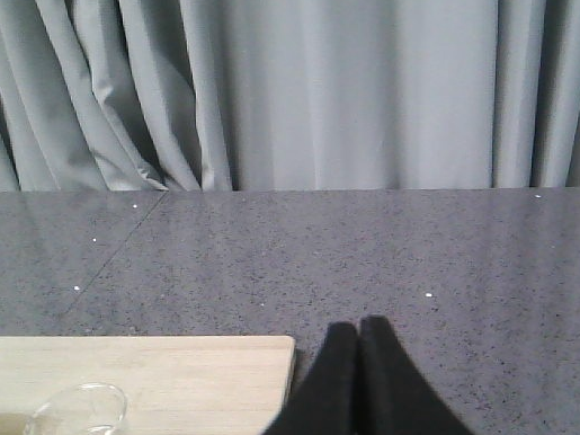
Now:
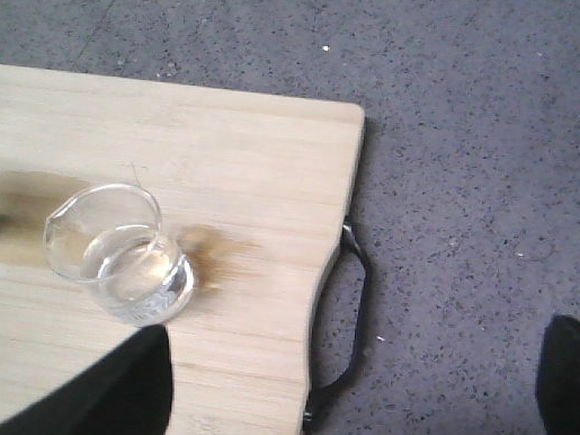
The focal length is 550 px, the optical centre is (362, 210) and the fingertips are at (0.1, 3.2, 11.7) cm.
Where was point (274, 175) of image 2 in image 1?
[218, 393]
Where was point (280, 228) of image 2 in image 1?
[222, 433]
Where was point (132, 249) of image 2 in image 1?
out of view
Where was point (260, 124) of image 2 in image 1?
[208, 358]
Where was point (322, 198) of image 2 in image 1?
[259, 407]
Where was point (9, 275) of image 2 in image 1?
out of view
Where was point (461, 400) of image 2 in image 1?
out of view
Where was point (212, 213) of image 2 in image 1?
[162, 429]
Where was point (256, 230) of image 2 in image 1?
out of view
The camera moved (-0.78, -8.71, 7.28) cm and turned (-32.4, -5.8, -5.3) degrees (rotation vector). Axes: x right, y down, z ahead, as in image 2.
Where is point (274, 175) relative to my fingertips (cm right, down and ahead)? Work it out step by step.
Match in image 1: (218, 393)
Lens distortion: small
Corrected for the turn = (218, 393) rotated by (32.4, 5.8, 5.3) degrees = (278, 61)
Shift in y = 61 - 175 = -114 px
Pixels from centre = 61 - 210 = -149 px
Depth = (focal length · move down - pixels from centre · move ahead) / shift = (550 · (-8.71) - (-149) · 7.28) / (-114) = (-4790.5 - (-1084.72)) / (-114) = -3705.78 / (-114) = 32.5 cm
Right of the camera = (x - centre x) · depth / focal length = (274 - 362) · 32.5 / 550 = -5.2 cm
Down from the camera = (y - centre y) · depth / focal length = (175 - 210) · 32.5 / 550 = -2.1 cm
Offset = (right, down, depth) - fingertips = (-5.2, -2.1, 32.5) - (0.1, 3.2, 11.7) = (-5.3, -5.3, 20.8) cm
If I closed now, would that point be between the fingertips? no
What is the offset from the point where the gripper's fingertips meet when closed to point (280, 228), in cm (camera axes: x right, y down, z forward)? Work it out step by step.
Match in image 1: (222, 433)
Lens distortion: small
Corrected for the turn = (222, 433) rotated by (32.4, 5.8, 5.3) degrees = (283, 98)
Shift in y = 98 - 228 = -130 px
Pixels from centre = 98 - 210 = -112 px
Depth = (focal length · move down - pixels from centre · move ahead) / shift = (550 · (-8.71) - (-112) · 7.28) / (-130) = (-4790.5 - (-815.36)) / (-130) = -3975.14 / (-130) = 30.6 cm
Right of the camera = (x - centre x) · depth / focal length = (280 - 362) · 30.6 / 550 = -4.6 cm
Down from the camera = (y - centre y) · depth / focal length = (228 - 210) · 30.6 / 550 = 1.0 cm
Offset = (right, down, depth) - fingertips = (-4.6, 1.0, 30.6) - (0.1, 3.2, 11.7) = (-4.7, -2.2, 18.9) cm
If I closed now, would that point be between the fingertips? no
